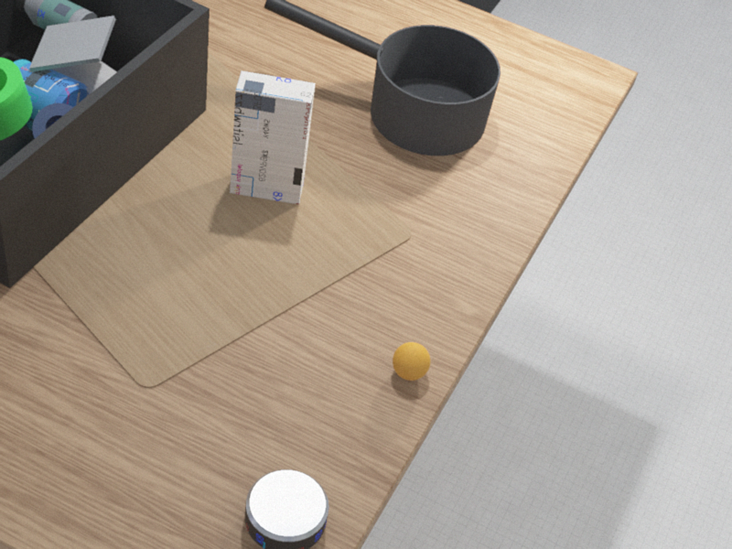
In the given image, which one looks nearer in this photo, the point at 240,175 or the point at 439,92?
the point at 240,175

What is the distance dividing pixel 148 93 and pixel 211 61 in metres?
0.255

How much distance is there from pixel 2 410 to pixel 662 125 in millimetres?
2112

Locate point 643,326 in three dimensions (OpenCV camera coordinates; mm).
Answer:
(583, 109, 2601)

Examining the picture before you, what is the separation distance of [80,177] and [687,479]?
1.386 m

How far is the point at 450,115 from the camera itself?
5.392ft

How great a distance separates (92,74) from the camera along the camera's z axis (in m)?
1.601

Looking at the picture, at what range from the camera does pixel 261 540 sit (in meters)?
1.253

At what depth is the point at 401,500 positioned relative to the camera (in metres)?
2.245

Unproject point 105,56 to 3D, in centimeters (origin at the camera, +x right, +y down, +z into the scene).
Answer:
(-36.0, -30.2, 171.5)

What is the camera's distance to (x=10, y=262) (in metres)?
1.424

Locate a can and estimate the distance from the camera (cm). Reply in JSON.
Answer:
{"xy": [286, 511], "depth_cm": 125.9}

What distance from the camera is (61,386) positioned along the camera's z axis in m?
1.370

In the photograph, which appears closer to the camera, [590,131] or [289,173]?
[289,173]

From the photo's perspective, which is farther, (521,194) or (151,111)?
(521,194)

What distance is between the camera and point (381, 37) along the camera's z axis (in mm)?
1860

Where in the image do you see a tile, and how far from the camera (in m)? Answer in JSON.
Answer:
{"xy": [72, 44], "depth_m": 1.558}

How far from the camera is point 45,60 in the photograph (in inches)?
60.77

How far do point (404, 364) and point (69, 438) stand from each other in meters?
0.377
